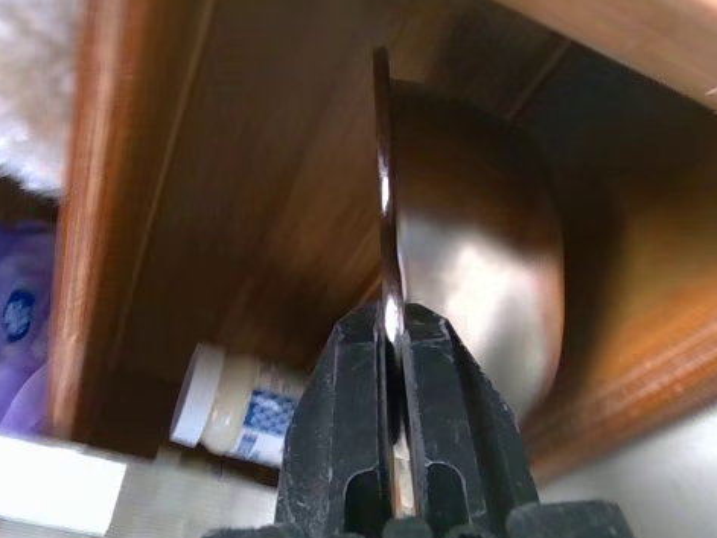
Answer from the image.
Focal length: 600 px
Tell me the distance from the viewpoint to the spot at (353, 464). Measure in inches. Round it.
3 in
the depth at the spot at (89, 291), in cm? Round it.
16 cm
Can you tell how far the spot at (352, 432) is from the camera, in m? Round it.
0.08 m
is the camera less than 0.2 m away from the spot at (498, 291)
Yes
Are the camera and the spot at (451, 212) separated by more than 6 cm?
Yes
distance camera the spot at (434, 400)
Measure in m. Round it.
0.08 m
